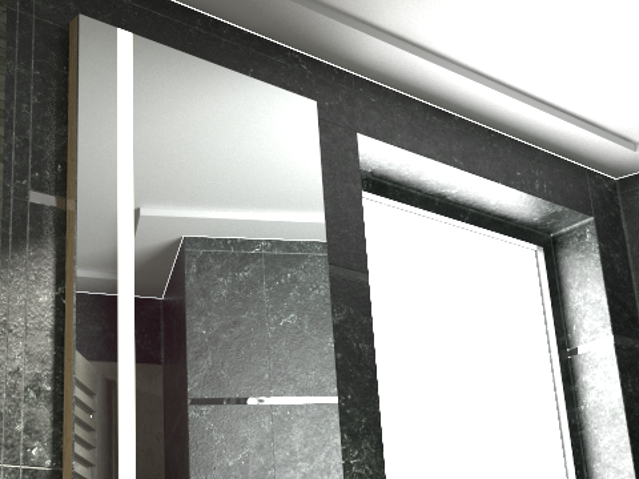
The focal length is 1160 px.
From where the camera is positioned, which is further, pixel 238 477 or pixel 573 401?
pixel 573 401

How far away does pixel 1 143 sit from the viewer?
2.42m

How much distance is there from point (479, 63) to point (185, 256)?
1.16 metres

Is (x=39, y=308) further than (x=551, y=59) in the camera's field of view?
No

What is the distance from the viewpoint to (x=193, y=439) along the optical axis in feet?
7.97

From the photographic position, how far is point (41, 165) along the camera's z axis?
2.47m

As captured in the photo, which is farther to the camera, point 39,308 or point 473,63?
point 473,63

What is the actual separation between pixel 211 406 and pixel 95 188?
1.70 ft

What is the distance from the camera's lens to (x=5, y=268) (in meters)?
2.34

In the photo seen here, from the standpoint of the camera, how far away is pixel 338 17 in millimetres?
3008

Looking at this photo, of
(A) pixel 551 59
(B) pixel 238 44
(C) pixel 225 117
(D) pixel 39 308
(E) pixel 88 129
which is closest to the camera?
(D) pixel 39 308

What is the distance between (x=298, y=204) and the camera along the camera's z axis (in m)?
2.86

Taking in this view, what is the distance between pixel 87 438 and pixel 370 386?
0.83 m

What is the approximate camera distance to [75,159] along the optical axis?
8.16 feet

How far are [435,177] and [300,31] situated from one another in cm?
68

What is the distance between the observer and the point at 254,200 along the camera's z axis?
277cm

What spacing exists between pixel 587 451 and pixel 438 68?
133 cm

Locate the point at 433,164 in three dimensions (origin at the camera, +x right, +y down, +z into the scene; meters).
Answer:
(0.33, -0.22, 3.38)

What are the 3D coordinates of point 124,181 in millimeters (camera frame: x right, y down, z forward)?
(-413, -123, 2538)

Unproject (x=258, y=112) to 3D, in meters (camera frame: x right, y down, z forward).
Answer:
(-0.14, -0.31, 2.88)

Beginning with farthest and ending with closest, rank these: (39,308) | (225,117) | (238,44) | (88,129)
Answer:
(238,44)
(225,117)
(88,129)
(39,308)

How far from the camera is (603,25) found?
3.13 metres

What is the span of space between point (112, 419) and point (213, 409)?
25 centimetres
